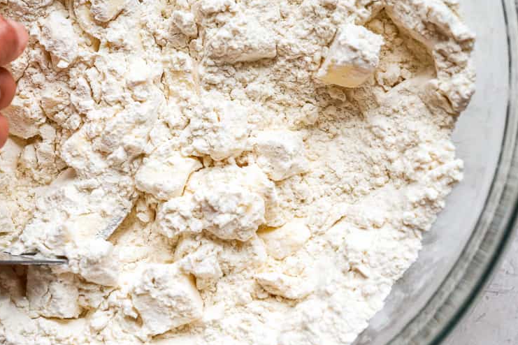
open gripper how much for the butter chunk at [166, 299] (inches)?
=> 1in
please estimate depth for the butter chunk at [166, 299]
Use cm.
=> 30cm
